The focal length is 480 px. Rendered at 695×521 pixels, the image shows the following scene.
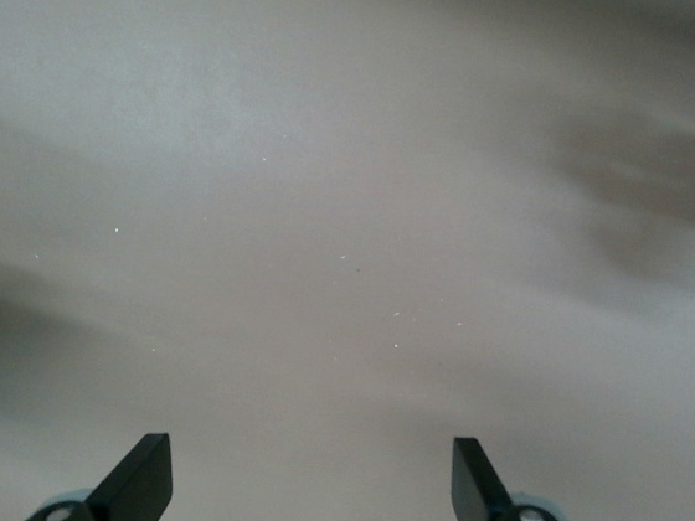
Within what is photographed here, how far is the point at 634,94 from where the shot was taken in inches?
20.73

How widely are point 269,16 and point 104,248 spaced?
322 millimetres

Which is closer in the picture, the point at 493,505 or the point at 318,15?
the point at 493,505

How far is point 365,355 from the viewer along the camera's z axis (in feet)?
1.84

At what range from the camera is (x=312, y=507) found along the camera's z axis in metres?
0.58

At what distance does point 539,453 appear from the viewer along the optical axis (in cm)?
56.8

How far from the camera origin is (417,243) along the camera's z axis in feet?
1.80

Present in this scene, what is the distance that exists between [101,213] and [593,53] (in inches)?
22.79

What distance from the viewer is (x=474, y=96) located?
531mm

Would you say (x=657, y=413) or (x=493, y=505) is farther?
(x=657, y=413)

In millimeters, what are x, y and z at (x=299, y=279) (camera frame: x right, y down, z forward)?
(-55, 23, 556)

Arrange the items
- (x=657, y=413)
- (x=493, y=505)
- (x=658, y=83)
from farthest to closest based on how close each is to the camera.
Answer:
(x=657, y=413), (x=658, y=83), (x=493, y=505)

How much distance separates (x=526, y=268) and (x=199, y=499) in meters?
0.49

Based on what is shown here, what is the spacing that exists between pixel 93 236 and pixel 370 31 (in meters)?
0.39

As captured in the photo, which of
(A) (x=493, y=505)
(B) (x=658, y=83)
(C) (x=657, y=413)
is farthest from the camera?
(C) (x=657, y=413)

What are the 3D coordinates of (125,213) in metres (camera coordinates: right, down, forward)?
(-0.255, -0.053, 0.553)

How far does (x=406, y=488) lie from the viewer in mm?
577

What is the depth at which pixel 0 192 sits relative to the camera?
1.819 ft

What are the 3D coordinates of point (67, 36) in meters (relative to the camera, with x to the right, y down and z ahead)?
(-0.311, -0.249, 0.537)

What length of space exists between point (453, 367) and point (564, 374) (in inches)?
5.12

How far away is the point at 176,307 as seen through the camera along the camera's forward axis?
563 millimetres

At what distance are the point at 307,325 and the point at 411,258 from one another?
0.14m

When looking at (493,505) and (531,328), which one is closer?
(493,505)
